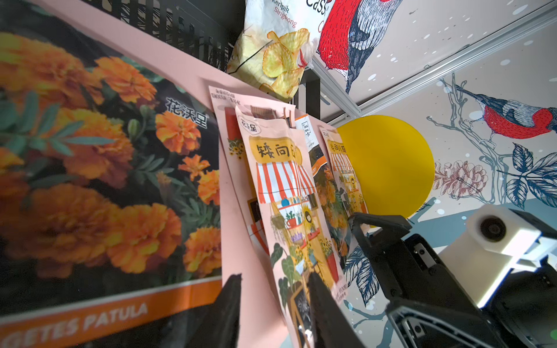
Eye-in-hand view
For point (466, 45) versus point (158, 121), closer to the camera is point (158, 121).
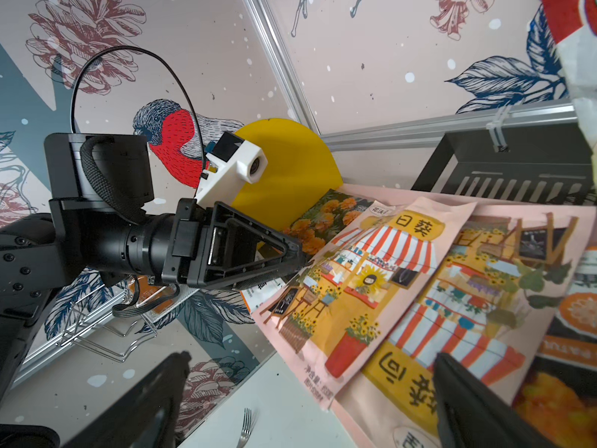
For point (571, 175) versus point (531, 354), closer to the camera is point (531, 354).
